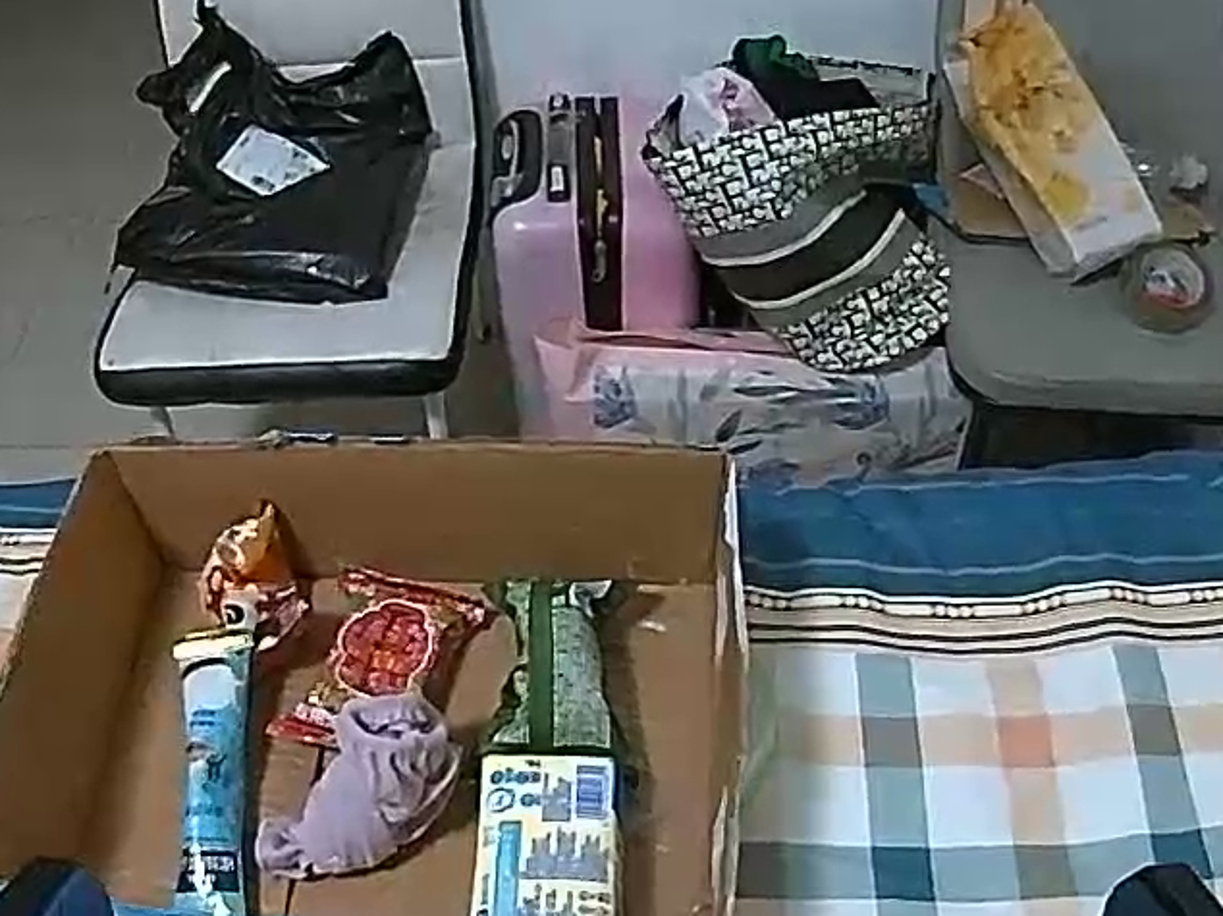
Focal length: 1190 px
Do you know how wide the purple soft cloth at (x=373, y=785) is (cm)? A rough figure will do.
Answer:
5 centimetres
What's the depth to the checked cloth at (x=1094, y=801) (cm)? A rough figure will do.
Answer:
55 centimetres
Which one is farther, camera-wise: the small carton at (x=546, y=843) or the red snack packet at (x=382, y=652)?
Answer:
The red snack packet
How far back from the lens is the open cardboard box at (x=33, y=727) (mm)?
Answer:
518 millimetres
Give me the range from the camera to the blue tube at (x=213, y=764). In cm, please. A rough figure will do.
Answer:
55 centimetres
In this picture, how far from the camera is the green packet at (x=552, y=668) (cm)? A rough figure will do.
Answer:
56 centimetres
